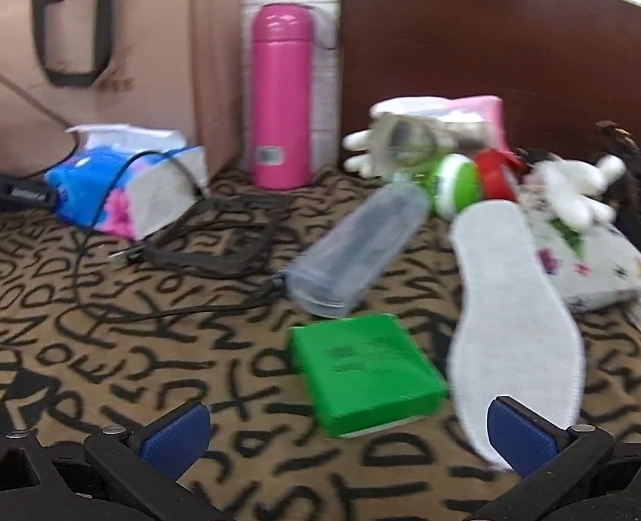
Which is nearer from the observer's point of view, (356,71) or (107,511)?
(107,511)

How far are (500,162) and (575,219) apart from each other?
136mm

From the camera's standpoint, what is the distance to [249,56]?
1.495 feet

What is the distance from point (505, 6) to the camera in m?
0.369

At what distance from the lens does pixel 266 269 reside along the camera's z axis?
0.316 metres

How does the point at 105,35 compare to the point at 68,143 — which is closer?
the point at 105,35

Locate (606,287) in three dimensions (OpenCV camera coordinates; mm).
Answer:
(189, 14, 250)

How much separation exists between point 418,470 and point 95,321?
227 mm

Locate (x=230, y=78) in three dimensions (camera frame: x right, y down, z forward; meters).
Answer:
(-0.099, -0.198, 0.448)

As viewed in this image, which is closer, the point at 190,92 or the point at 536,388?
the point at 536,388

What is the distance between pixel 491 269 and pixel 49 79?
19.03 inches

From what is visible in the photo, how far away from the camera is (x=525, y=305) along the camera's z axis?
24.7cm

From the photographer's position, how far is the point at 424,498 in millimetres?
171

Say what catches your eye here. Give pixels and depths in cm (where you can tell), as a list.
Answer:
- pink flask (283, 97): 42.6 cm
- white printed pouch (588, 257): 25.8 cm
- blue tissue pack (120, 186): 33.1 cm
- brown paper bag (108, 55): 38.2 cm
- clear plastic case (354, 251)
- green box (369, 367): 21.0 cm

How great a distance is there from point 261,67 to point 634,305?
394 millimetres

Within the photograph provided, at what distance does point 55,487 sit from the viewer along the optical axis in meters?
0.064

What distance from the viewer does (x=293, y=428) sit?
0.207 m

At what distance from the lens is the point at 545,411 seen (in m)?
0.190
